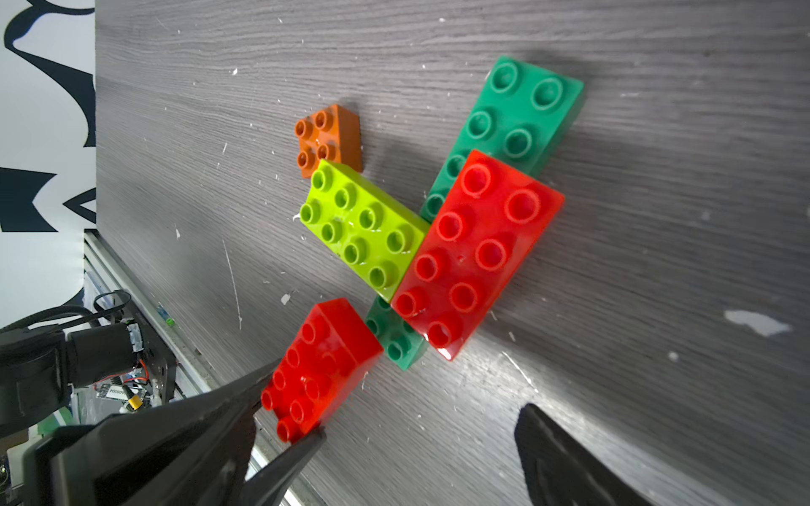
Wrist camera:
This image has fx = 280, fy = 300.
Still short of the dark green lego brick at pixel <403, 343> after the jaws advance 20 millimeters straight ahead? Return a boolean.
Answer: true
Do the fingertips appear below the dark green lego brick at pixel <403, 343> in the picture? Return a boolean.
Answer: true
